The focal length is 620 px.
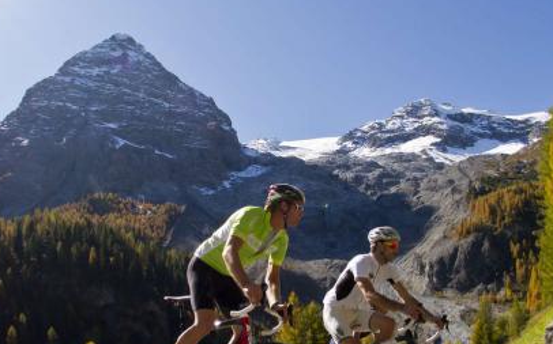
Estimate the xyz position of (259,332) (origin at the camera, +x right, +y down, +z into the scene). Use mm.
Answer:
(-158, 1589, 6162)

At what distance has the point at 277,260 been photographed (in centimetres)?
616

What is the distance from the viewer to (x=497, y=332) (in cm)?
7742

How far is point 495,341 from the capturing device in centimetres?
7498

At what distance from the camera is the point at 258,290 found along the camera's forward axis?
5519 millimetres

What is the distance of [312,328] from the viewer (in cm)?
6116

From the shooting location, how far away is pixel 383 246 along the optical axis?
645 cm

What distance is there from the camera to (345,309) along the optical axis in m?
6.47

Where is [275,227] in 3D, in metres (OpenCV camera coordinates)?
(0.00, 0.55, 6.12)

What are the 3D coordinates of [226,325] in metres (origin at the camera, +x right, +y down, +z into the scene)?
(-0.47, 1.50, 6.10)

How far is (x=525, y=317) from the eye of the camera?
242ft

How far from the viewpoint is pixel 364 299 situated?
251 inches
